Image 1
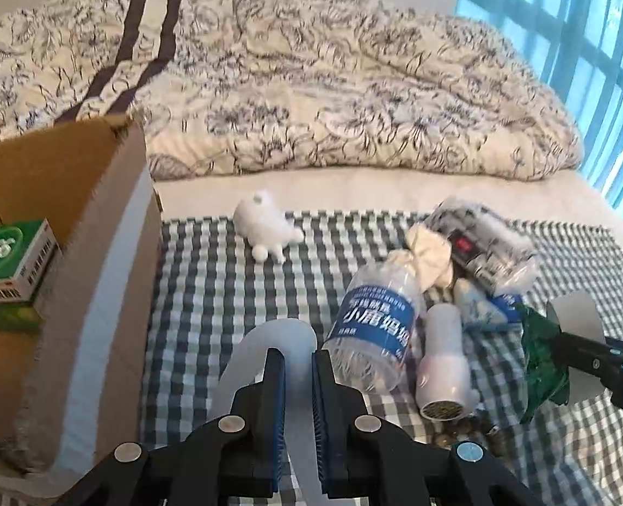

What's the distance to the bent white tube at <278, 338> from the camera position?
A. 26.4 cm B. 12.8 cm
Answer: B
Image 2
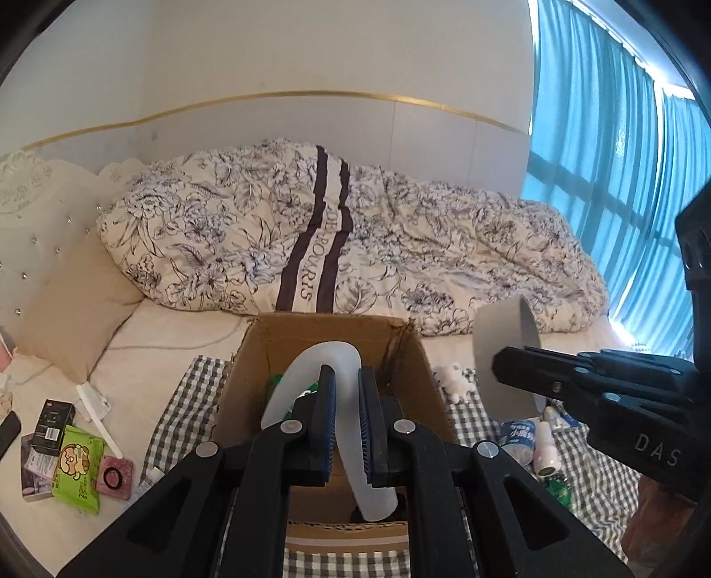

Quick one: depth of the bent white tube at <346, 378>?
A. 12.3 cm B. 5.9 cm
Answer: A
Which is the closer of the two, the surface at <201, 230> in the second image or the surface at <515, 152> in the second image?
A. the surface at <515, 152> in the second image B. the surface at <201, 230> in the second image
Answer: B
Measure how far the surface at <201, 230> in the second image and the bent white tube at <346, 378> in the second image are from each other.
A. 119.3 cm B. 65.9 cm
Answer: B
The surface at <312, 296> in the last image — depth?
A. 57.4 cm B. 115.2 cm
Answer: A
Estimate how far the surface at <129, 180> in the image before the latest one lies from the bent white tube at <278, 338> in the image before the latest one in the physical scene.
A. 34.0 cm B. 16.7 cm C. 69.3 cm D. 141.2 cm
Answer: B
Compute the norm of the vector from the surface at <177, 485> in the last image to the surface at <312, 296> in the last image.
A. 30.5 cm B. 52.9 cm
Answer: B
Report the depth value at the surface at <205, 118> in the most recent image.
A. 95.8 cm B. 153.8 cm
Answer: A
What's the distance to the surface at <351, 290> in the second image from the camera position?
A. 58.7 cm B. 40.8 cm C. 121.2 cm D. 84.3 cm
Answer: A
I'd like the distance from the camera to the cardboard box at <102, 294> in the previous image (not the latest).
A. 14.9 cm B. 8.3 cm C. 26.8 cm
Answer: A
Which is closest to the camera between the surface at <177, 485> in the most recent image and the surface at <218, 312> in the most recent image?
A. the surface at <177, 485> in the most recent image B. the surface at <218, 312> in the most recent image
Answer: A
